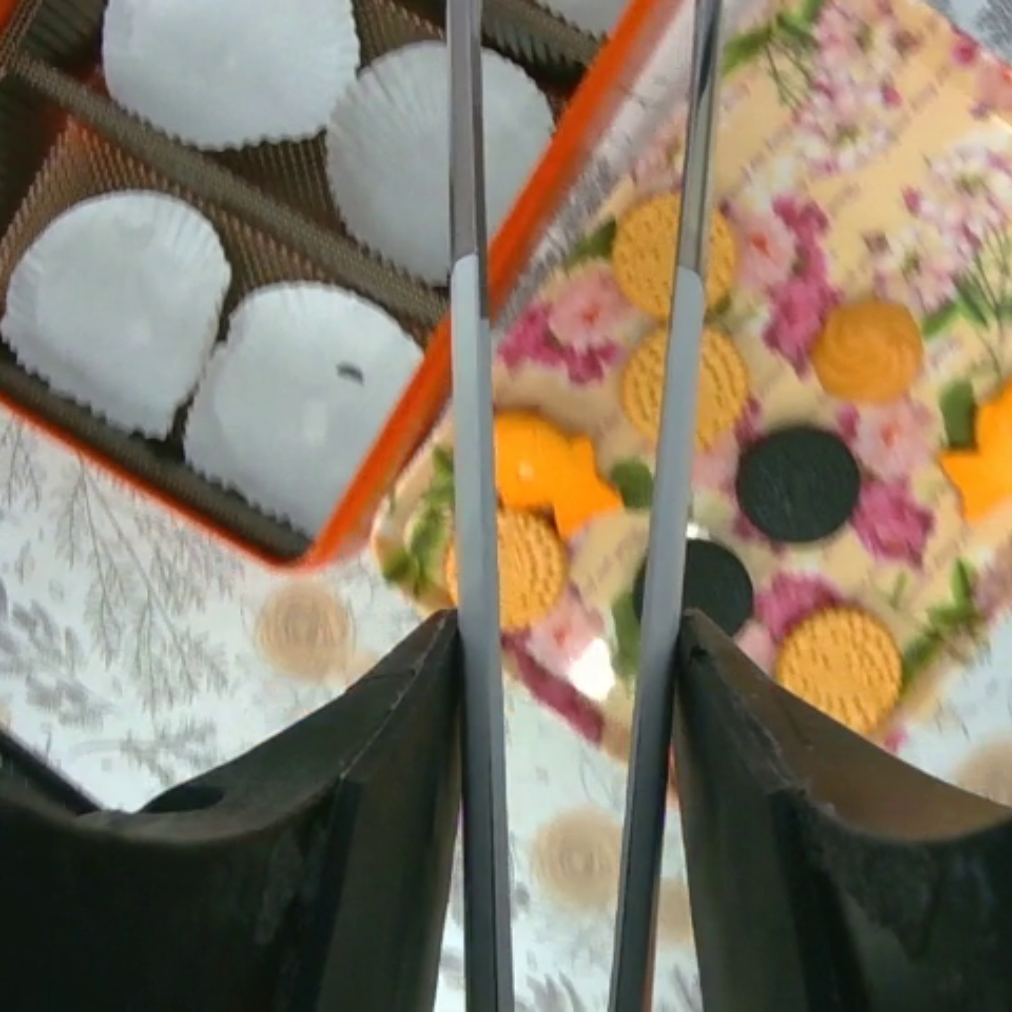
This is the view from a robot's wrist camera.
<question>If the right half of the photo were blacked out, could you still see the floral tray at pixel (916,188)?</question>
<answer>No</answer>
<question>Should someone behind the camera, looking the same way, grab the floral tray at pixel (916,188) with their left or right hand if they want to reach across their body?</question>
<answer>Left</answer>
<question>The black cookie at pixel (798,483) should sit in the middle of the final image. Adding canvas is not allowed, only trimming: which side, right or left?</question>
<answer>Left</answer>
